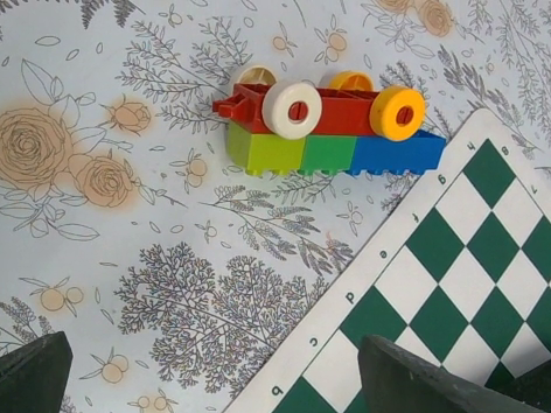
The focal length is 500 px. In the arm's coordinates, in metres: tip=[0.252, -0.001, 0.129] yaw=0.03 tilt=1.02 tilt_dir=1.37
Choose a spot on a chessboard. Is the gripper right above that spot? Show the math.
Chessboard: at (474, 278)
Where the gripper would land: (132, 341)
Offset right in the image: about 0.233 m
Offset up in the image: about 0.042 m
Image right, in the arm's axes = (cos(yaw), sin(yaw)) = (cos(0.03), sin(0.03)) = (1.000, 0.030)
Image up, in the arm's axes = (-sin(yaw), cos(yaw)) = (-0.030, 1.000)
Move = offset right * image right + offset up * image up = 0.233 * (1.000, 0.030) + 0.042 * (-0.030, 1.000) = (0.232, 0.049) m
Target = tip + move = (0.252, -0.001) + (0.232, 0.049) = (0.484, 0.048) m
Distance to move = sqrt(0.232^2 + 0.049^2) = 0.237 m
Lined up (within 0.02 m)? 0.237 >= 0.02, so no
